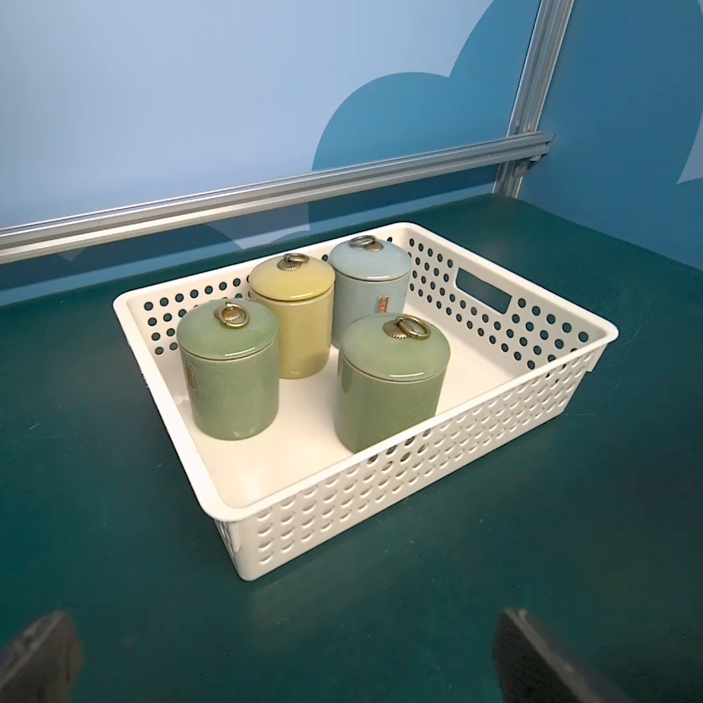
1. Does a forward translation of 60mm leave the gripper's fingertips short of the point level with the white basket at (x=323, y=497)?
Options: No | Yes
Yes
2. The white basket at (x=323, y=497) is fixed. To meet it, should the yellow canister at (x=289, y=281) go farther from the camera or closer to the camera? Reply with one of those two words.
Options: closer | farther
closer
3. Is the gripper's aim off from the yellow canister by more than 31mm?
Options: No | Yes
No
4. Assuming the yellow canister at (x=289, y=281) stays put, should the white basket at (x=323, y=497) be carried down or up in the picture to reach it?
Options: down | up
up
5. Left or right: which lateral move takes the gripper away from the white basket at (x=323, y=497)?
Options: right | left
left
6. State whether the green canister at (x=228, y=332) appears to the right or left of the fingertips in the image.
Options: left | right
left
